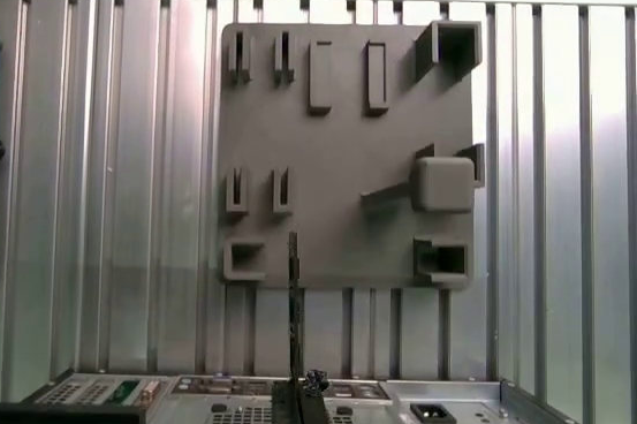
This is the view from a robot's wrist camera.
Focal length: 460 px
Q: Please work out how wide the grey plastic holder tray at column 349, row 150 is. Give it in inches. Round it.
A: Measured across, the grey plastic holder tray at column 349, row 150 comes to 8 in.
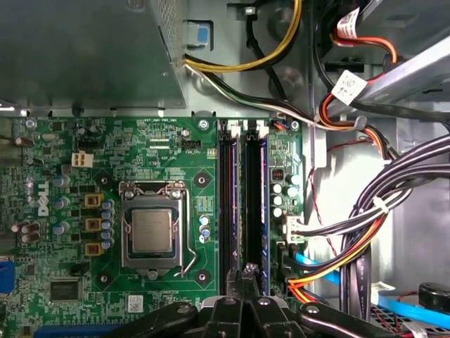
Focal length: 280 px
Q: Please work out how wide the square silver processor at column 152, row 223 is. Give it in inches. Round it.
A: Measured across, the square silver processor at column 152, row 223 comes to 1 in.
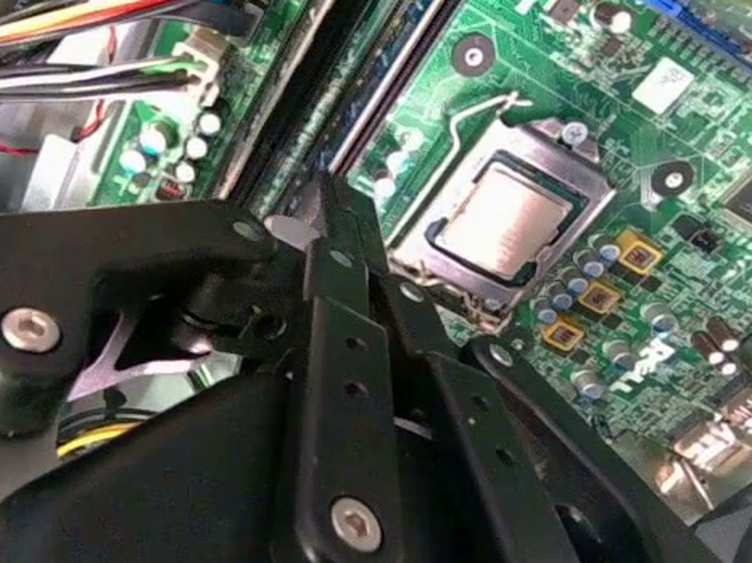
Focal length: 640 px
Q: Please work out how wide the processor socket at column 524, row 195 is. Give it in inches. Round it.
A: Measured across, the processor socket at column 524, row 195 comes to 2 in.
